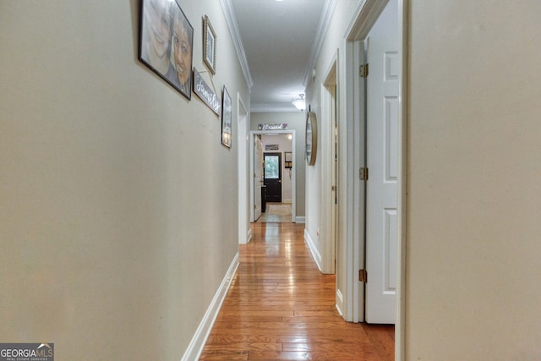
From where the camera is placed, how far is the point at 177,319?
1.22 m

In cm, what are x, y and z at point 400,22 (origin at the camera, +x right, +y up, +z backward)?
(52, 63, -102)

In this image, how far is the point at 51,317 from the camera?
0.55m

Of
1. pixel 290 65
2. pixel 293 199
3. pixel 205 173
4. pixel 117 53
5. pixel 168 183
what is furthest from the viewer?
pixel 293 199

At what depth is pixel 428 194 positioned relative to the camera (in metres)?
0.87

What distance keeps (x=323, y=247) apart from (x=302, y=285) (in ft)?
1.67

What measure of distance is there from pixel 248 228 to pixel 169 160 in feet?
10.4

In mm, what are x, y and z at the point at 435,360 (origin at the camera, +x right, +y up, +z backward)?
(547, -595, -845)

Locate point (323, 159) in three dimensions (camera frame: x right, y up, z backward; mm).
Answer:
(586, 234, -2834)

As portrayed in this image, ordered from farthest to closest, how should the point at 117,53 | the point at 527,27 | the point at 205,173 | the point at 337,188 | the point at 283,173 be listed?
the point at 283,173 → the point at 337,188 → the point at 205,173 → the point at 117,53 → the point at 527,27

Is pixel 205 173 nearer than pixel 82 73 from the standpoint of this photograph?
No

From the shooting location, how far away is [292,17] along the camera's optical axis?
98.7 inches

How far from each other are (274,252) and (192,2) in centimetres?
293

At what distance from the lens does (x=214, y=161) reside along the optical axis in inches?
77.3

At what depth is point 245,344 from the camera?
1.59 m

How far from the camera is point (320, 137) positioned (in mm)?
3008

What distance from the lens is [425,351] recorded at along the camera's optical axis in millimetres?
901

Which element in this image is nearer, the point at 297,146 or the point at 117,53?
the point at 117,53

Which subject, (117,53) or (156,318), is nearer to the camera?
(117,53)

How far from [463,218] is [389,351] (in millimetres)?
1223

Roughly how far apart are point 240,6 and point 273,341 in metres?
2.75

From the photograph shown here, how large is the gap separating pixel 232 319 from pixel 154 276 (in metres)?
1.09

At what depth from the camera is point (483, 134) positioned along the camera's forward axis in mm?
651
